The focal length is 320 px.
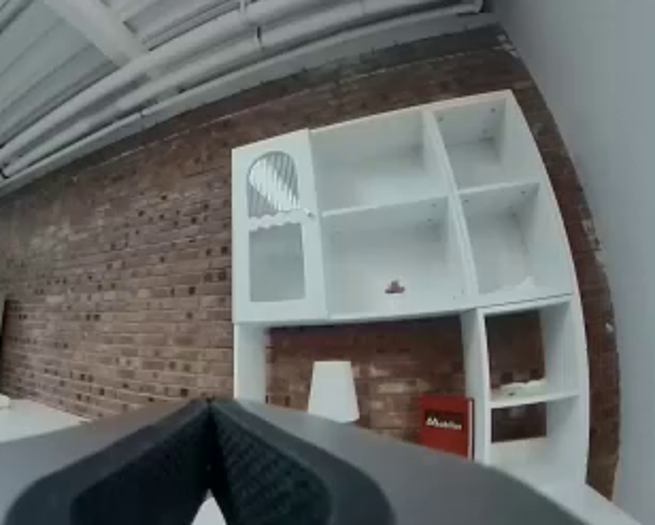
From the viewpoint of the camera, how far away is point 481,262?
1165 mm

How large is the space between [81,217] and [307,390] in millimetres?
1805

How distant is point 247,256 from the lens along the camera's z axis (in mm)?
1041

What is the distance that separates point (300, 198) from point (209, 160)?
0.822 metres

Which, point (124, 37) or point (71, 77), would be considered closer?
point (124, 37)

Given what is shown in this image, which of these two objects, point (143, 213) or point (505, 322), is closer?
point (505, 322)

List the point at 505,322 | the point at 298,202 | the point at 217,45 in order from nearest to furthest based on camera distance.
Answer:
the point at 298,202
the point at 505,322
the point at 217,45

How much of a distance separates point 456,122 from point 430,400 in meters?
0.929

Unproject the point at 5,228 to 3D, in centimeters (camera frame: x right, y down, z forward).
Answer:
(-288.8, -28.0, 195.4)

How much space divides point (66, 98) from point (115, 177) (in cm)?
90.0

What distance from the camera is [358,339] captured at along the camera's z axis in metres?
1.244

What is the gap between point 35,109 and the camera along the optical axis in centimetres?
168.3

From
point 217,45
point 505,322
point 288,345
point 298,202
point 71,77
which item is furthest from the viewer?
point 71,77

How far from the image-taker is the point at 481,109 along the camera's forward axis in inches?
42.46

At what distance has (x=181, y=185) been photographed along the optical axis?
1580mm

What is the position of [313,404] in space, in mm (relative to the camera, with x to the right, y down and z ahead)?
(-26, 435, 973)

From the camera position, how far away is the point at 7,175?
1.762 metres

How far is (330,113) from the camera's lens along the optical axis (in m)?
1.502

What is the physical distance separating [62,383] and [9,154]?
1.791 m

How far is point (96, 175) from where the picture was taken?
1781 mm

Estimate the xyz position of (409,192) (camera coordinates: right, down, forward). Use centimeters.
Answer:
(31.7, -26.1, 126.3)

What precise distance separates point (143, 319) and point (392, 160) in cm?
138.2

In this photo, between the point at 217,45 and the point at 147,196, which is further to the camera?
the point at 147,196
